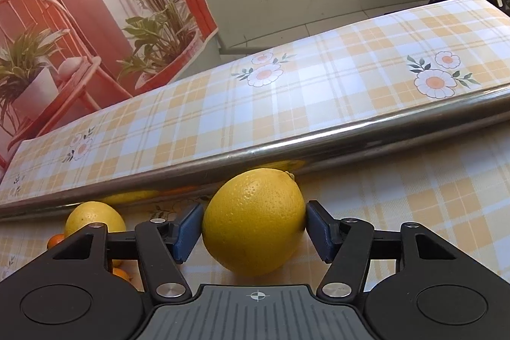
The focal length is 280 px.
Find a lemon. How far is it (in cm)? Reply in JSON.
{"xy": [254, 223], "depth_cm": 11.8}
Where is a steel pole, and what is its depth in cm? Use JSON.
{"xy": [305, 141], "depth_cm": 18.3}
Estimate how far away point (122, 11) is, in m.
0.745
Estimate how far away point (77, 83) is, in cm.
67.3
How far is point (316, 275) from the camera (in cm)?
15.2
